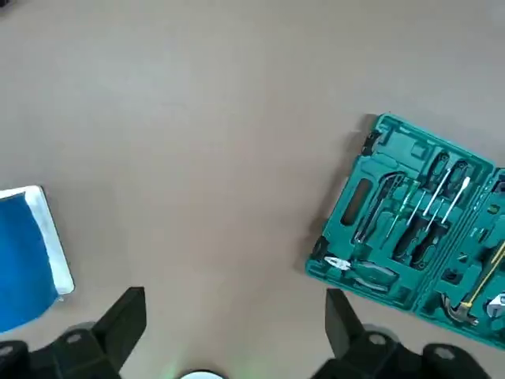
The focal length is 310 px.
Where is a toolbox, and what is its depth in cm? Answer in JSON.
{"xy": [411, 240], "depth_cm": 62.7}
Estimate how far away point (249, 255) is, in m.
0.660
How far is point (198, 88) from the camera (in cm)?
58.4
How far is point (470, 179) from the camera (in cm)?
60.5
